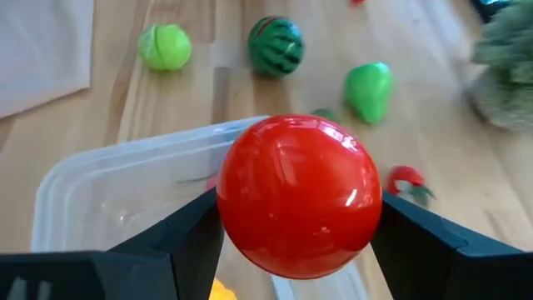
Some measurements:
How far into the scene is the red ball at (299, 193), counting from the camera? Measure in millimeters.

Maybe 73 mm.

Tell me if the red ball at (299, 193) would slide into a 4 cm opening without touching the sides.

nope

